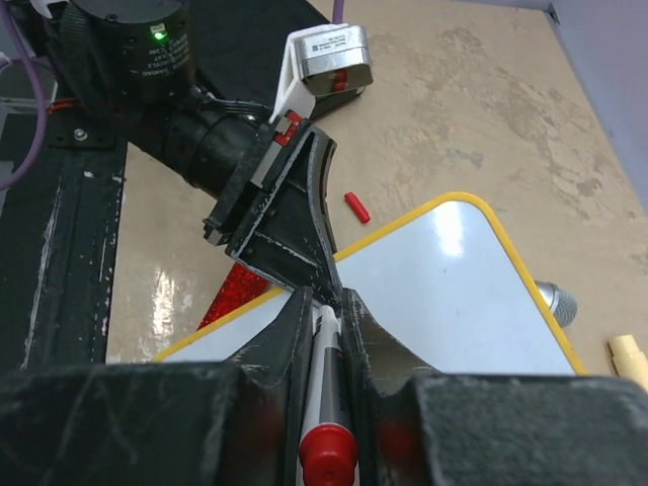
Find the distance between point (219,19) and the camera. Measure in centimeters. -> 50.0cm
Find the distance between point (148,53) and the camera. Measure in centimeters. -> 20.7cm
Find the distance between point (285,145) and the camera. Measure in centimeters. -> 23.6cm
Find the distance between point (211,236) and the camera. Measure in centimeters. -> 24.0cm
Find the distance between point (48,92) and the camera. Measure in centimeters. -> 47.0cm
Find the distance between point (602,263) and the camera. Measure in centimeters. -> 51.9cm
